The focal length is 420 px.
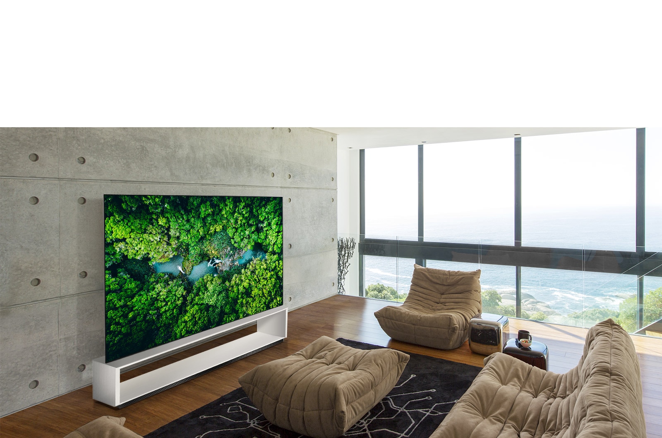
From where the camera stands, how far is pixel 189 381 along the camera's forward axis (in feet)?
11.7

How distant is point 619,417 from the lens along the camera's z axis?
1.56 meters

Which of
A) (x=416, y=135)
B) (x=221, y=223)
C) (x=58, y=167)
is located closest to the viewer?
(x=58, y=167)

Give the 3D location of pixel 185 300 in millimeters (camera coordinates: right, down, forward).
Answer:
(-1302, 726, 3742)

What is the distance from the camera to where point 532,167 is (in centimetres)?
716

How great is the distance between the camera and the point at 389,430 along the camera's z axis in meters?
2.80

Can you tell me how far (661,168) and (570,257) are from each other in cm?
248

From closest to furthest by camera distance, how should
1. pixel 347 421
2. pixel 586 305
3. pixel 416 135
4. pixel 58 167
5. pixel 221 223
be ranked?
pixel 347 421 < pixel 58 167 < pixel 221 223 < pixel 586 305 < pixel 416 135

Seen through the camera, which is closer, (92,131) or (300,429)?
(300,429)

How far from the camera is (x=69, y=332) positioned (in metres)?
3.24

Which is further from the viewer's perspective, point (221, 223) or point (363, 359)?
point (221, 223)

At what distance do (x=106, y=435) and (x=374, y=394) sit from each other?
1.65 meters

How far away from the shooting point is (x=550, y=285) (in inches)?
205

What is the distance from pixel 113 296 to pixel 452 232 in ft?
20.5

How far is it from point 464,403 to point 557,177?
566 centimetres

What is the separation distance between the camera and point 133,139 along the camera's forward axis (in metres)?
3.63

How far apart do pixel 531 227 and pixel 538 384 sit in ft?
16.2

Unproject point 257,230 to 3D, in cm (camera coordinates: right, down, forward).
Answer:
(-79, 12, 451)

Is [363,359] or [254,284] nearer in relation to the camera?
[363,359]

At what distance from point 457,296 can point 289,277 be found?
7.24 ft

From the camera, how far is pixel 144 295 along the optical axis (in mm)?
3377

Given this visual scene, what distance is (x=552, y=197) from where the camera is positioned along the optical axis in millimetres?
7012

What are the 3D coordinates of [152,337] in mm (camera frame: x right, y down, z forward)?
(-1479, 975, 3455)
